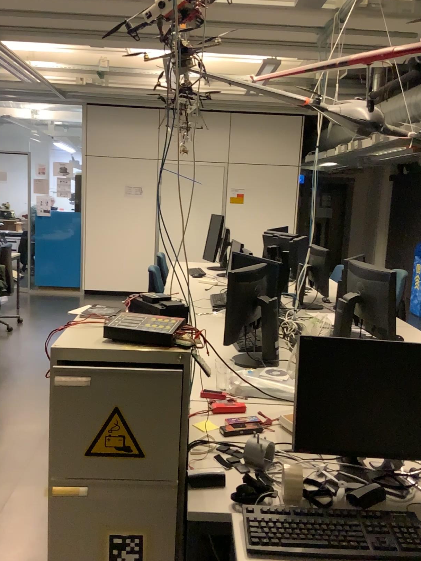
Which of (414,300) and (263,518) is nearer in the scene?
(263,518)

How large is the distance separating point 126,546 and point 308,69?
165 cm

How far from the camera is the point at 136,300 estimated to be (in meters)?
2.02

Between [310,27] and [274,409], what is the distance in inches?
116

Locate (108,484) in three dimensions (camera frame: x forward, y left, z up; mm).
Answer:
(1614, 298, -593)

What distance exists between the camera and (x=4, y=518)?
260cm

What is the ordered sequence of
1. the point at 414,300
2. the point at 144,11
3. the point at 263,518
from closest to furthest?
the point at 263,518 → the point at 144,11 → the point at 414,300

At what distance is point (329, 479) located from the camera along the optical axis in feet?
5.39

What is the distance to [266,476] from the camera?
161 centimetres

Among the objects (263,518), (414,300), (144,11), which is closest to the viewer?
(263,518)

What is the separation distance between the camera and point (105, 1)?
3.75 meters

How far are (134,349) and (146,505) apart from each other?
459 mm

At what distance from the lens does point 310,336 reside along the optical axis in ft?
5.98

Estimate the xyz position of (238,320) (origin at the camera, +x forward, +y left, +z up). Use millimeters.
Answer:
(2747, -136, -201)

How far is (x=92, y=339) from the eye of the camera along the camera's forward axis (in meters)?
1.71

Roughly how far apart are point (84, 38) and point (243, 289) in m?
2.69

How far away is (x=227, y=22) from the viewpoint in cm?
397

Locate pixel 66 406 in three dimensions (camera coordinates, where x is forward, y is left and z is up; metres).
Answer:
(1.59, 0.41, -0.36)

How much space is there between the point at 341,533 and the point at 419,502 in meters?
0.34

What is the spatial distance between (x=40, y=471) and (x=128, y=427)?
5.68 ft

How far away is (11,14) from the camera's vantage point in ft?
13.1

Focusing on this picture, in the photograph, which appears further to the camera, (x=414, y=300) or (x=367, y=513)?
(x=414, y=300)
